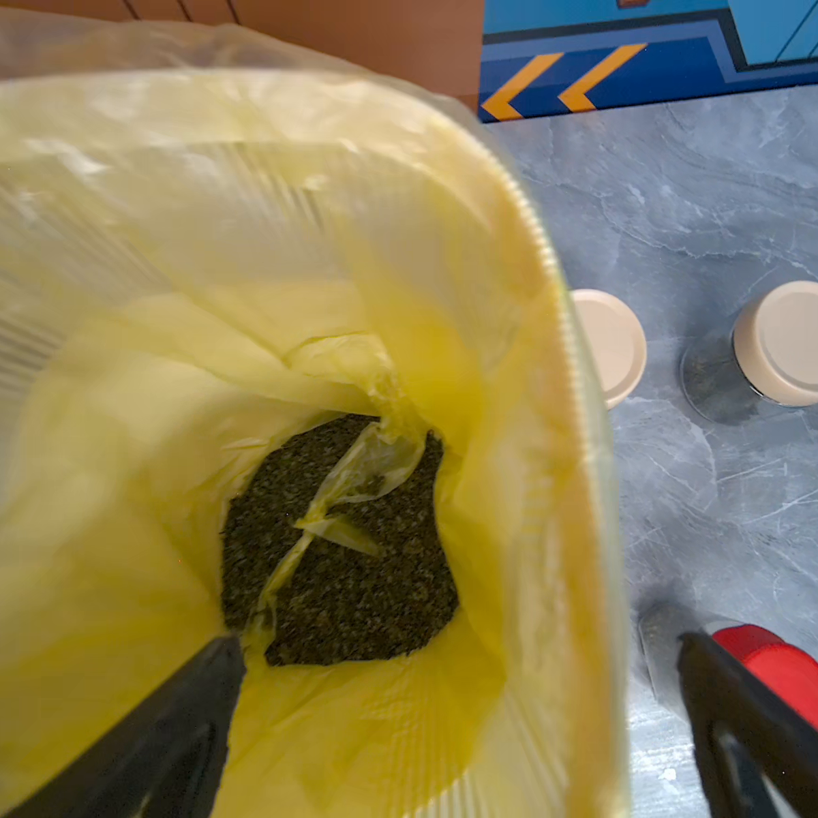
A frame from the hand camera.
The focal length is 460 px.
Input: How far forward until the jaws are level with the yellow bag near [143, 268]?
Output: 120 mm
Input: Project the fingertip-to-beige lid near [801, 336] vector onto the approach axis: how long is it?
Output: 244 mm
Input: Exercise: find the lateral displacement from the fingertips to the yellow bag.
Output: left 125 mm
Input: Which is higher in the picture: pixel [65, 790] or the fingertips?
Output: the fingertips
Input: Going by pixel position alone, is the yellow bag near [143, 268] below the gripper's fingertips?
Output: no
